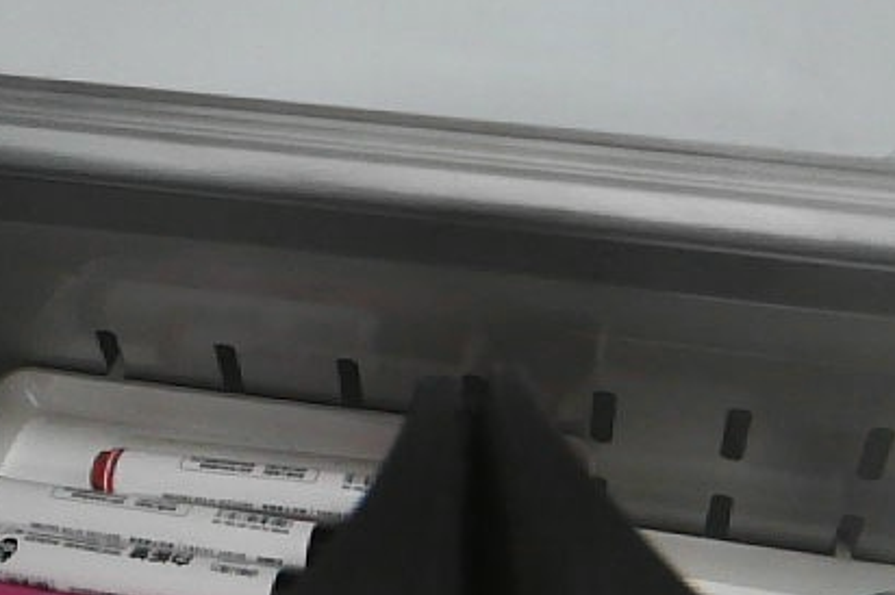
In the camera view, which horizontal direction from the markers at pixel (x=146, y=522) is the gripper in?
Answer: right
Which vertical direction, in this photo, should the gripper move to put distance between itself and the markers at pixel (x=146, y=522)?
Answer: up
